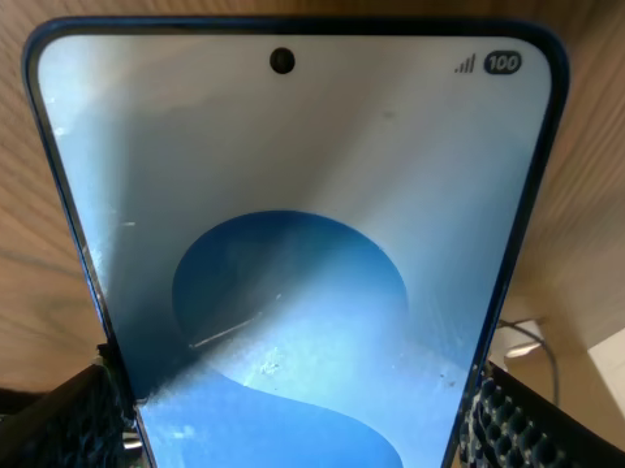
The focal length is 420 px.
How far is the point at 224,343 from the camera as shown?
8.2cm

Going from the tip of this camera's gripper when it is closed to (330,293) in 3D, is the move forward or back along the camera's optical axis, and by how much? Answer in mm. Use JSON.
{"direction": "back", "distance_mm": 19}

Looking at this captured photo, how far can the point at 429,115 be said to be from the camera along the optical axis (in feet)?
0.203

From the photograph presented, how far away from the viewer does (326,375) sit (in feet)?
0.278

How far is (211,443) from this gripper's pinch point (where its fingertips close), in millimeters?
24

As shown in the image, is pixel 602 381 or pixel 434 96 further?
pixel 602 381

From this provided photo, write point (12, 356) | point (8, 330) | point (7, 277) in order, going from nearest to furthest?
1. point (7, 277)
2. point (8, 330)
3. point (12, 356)

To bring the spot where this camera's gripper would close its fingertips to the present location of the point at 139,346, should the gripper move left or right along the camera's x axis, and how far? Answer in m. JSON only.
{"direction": "left", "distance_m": 0.030}

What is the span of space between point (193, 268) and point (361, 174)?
0.034 m

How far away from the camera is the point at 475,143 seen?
0.209ft

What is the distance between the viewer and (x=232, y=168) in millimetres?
66

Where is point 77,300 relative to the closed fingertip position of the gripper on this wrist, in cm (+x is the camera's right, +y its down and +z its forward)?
(-13.6, 0.6, 15.0)

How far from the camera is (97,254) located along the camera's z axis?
7.4 cm

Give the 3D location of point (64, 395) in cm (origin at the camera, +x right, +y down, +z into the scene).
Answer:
(-4.3, 2.8, 7.2)

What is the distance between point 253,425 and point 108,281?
0.044 m

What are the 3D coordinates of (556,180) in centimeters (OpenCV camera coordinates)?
(13.0, -2.9, 22.9)

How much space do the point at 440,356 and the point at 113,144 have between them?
69 mm

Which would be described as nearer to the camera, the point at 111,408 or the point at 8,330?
the point at 111,408

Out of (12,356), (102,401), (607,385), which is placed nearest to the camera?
(102,401)

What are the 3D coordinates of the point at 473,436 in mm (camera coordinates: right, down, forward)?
(33, 42, 87)

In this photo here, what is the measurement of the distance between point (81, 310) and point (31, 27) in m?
0.194

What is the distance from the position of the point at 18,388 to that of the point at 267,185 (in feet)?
1.419

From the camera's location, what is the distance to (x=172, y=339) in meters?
0.082

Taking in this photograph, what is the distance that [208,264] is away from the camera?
2.91 inches

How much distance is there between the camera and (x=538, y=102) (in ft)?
0.199

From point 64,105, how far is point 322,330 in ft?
0.188

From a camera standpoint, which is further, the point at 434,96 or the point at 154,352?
the point at 154,352
